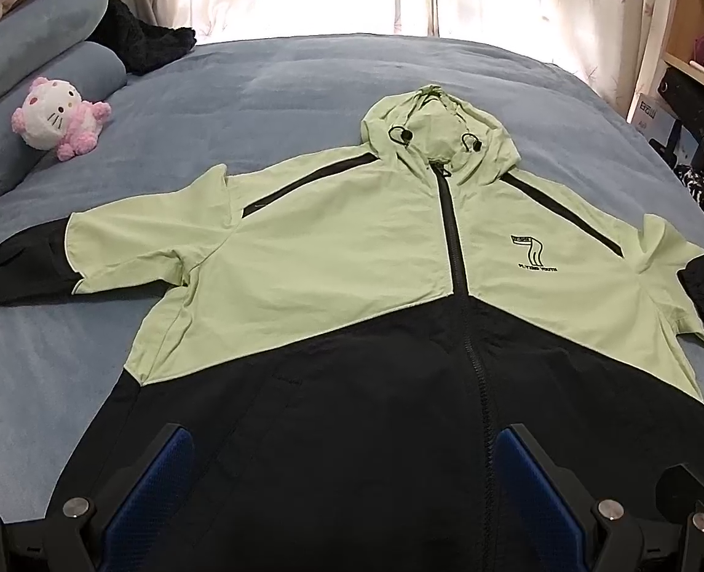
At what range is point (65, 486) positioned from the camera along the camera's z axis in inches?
7.49

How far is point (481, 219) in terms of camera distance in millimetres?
437

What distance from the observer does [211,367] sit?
0.925 ft

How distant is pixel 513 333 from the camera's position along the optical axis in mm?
317

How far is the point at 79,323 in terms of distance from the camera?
1.044 feet

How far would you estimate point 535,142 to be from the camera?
59.9 centimetres

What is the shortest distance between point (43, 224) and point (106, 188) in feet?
0.393

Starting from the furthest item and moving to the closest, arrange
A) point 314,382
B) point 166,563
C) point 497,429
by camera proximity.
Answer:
point 314,382 > point 497,429 > point 166,563

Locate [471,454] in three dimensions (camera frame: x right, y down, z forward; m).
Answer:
(0.077, 0.105, 0.215)

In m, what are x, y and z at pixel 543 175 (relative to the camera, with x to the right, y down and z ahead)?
(0.297, -0.178, 0.522)

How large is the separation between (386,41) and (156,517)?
4.226 ft

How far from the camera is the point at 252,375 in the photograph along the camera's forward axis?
0.278m

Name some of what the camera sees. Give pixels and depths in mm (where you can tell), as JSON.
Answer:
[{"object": "jacket", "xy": [344, 301], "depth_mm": 333}, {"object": "bed", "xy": [5, 374]}]

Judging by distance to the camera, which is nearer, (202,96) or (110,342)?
(110,342)

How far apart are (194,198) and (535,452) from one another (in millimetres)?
461

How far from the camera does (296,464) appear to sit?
221 mm

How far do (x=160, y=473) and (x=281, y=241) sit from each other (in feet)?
1.062

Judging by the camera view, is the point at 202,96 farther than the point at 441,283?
Yes
